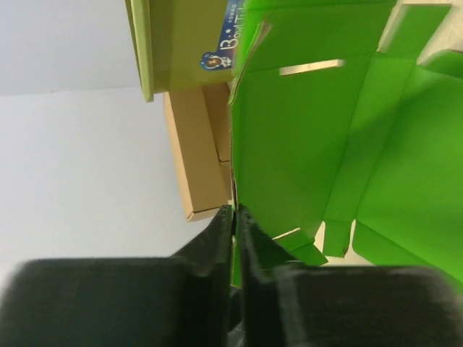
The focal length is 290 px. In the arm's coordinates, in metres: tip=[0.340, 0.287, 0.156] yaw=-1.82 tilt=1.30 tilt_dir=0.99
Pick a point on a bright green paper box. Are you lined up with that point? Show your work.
Bright green paper box: at (351, 140)
Going straight down, the gripper lands at: (420, 177)
Error right in the picture ≈ -0.037 m
Error up in the picture ≈ 0.012 m
Picture right, in the arm's axes = (cos(yaw), sin(yaw)) = (cos(-1.82), sin(-1.82)) = (-0.247, -0.969)
Picture up, in the arm's axes = (-sin(yaw), cos(yaw)) = (0.969, -0.247)
Move = error right * picture right + error up * picture up = -0.037 * (-0.247, -0.969) + 0.012 * (0.969, -0.247) = (0.021, 0.033) m
Target = tip + move = (0.340, 0.287) + (0.021, 0.033) = (0.361, 0.320) m
Distance to move = sqrt(0.021^2 + 0.033^2) = 0.039 m
Lined up (within 0.02 m)? 0.039 >= 0.02, so no
